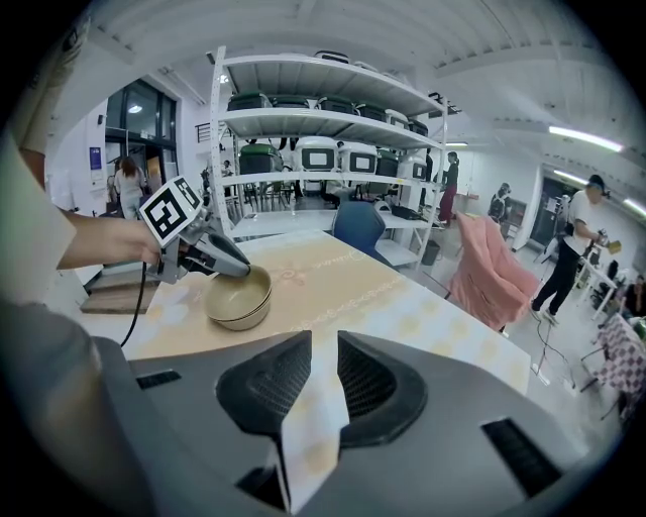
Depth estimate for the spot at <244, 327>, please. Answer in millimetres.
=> 216
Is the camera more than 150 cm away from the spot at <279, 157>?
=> no
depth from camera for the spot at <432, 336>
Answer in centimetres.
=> 20.7
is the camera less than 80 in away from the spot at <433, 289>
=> yes
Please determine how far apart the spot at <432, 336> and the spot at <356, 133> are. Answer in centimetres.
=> 162.7
